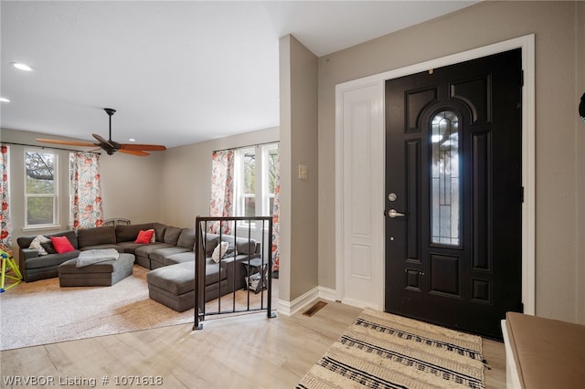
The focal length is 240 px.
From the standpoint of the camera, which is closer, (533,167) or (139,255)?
(533,167)

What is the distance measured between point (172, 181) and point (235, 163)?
2.58m

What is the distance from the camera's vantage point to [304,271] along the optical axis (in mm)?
2363

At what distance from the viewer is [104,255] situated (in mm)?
4266

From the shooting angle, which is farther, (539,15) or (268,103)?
(268,103)

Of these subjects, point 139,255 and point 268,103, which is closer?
point 268,103

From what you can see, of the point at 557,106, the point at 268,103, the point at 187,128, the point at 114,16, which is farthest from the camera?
the point at 187,128

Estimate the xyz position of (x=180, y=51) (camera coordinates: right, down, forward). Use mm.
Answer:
(-1097, -1402, 2361)

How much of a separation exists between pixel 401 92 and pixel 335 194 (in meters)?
1.10

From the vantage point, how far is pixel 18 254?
4648mm

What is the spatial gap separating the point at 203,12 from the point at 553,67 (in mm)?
2503

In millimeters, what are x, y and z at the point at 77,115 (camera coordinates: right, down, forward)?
(-3623, -1331, 4055)

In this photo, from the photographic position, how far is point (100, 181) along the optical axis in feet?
19.4

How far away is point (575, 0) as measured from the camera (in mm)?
1544

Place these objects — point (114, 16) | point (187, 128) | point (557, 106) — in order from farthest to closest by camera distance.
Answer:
point (187, 128) → point (114, 16) → point (557, 106)

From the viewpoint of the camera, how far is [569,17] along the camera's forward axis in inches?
61.5

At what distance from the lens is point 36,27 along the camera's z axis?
1967 mm

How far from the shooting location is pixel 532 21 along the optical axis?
1.66 metres

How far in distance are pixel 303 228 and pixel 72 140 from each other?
628 centimetres

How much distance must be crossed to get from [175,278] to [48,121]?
3896mm

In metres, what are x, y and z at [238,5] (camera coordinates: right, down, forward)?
(-0.41, -1.42, 1.81)

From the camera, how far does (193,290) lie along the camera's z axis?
132 inches

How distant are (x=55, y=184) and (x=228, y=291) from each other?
15.6 ft
